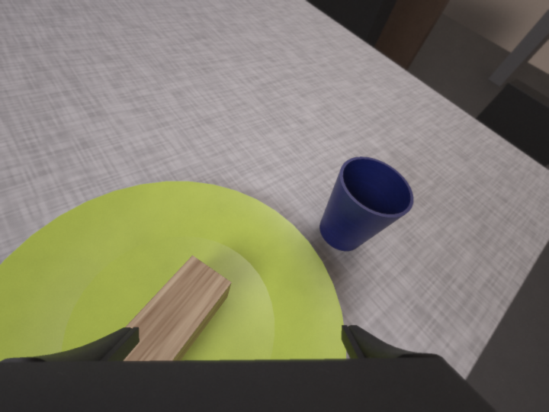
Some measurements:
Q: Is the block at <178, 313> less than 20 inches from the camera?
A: yes
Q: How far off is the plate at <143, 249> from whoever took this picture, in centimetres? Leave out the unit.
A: 25.2
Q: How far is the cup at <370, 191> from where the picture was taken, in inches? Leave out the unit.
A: 11.7
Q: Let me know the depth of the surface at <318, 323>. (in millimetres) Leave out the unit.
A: 238
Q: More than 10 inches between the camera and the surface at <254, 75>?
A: yes
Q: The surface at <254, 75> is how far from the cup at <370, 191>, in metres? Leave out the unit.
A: 0.296
